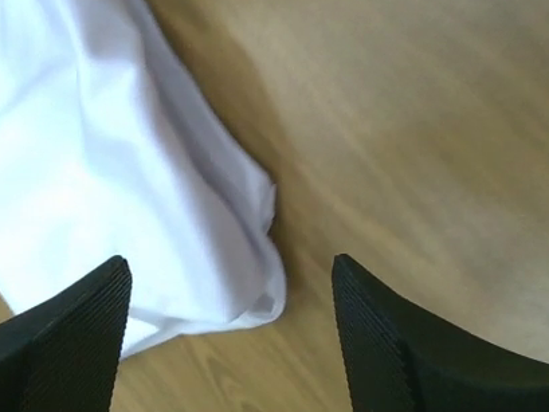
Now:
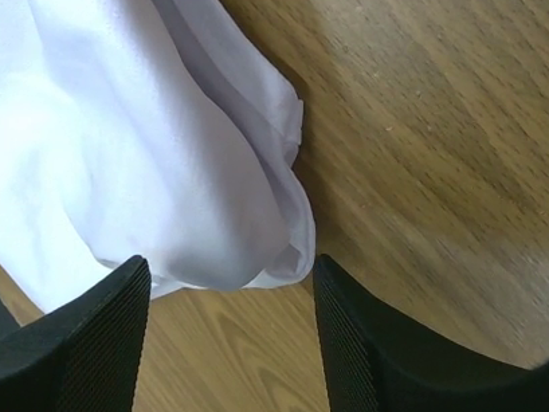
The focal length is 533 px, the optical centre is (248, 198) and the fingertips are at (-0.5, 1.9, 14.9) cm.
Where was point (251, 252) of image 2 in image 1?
[237, 297]
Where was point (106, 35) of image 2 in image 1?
[139, 144]
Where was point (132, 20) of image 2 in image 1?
[157, 135]
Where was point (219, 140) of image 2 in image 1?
[215, 215]
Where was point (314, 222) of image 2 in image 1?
[285, 275]
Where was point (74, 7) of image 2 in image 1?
[116, 125]
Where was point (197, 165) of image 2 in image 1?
[201, 234]
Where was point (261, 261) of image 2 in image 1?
[244, 304]
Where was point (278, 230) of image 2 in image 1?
[257, 281]
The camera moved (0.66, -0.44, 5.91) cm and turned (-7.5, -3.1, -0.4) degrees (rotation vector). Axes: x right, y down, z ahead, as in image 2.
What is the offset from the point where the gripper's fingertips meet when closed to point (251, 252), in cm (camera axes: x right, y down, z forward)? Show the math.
Same point in image 1: (237, 297)
Lens distortion: small
Corrected for the turn = (237, 297) rotated by (7.5, 3.1, 0.4) degrees = (265, 226)
Parallax in y = 226 - 252 = -26 px
Pixels from centre = 226 - 198 = 28 px
Depth = (focal length · move down - pixels from centre · move ahead) / parallax = (533 · (-0.44) - 28 · 5.91) / (-26) = (-234.52 - 165.48) / (-26) = -400 / (-26) = 15.4 cm
Right of the camera = (x - centre x) · depth / focal length = (251 - 248) · 15.4 / 533 = 0.1 cm
Down from the camera = (y - centre y) · depth / focal length = (252 - 198) · 15.4 / 533 = 1.6 cm
From the fingertips = (right, down, depth) - fingertips = (0.1, 1.6, 15.4) - (-0.5, 1.9, 14.9) = (0.6, -0.3, 0.5) cm
Between the fingers? maybe
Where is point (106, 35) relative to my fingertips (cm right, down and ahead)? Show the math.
Same point in image 1: (139, 144)
Lens distortion: small
Corrected for the turn = (139, 144) rotated by (7.5, 3.1, 0.4) degrees = (167, 72)
Parallax in x = 167 - 106 = 61 px
Pixels from centre = 167 - 248 = -81 px
Depth = (focal length · move right - pixels from centre · move ahead) / parallax = (533 · 0.66 - (-81) · 5.91) / 61 = (351.78 - (-478.71)) / 61 = 830.49 / 61 = 13.6 cm
Right of the camera = (x - centre x) · depth / focal length = (106 - 248) · 13.6 / 533 = -3.6 cm
Down from the camera = (y - centre y) · depth / focal length = (35 - 198) · 13.6 / 533 = -4.2 cm
From the fingertips = (right, down, depth) - fingertips = (-3.6, -4.2, 13.6) - (-0.5, 1.9, 14.9) = (-3.1, -6.1, -1.3) cm
Between the fingers? no
